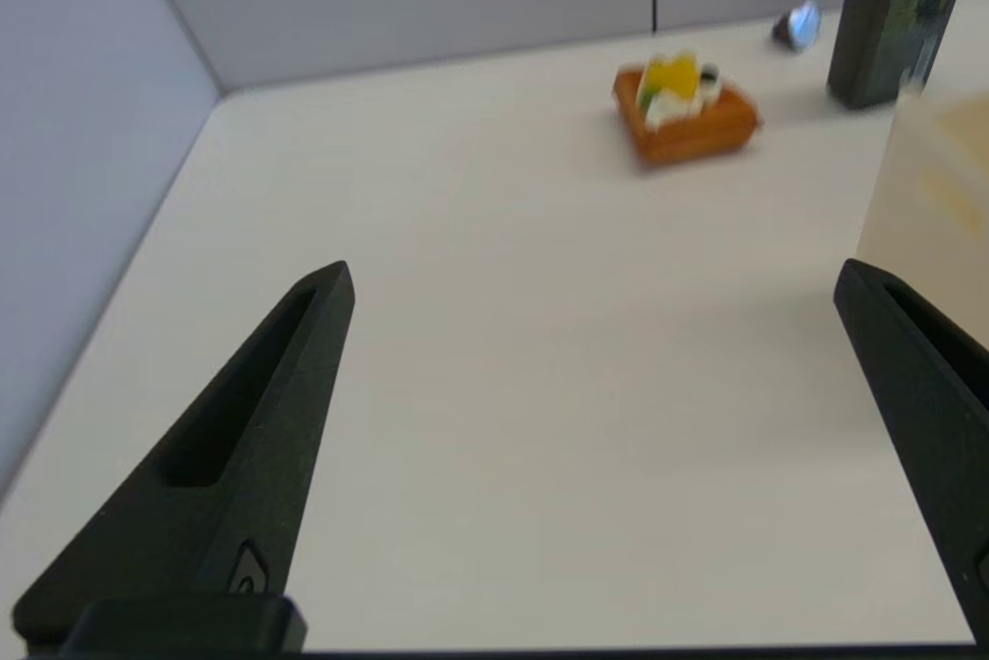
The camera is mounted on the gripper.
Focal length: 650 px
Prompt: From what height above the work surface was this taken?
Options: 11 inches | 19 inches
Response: 11 inches

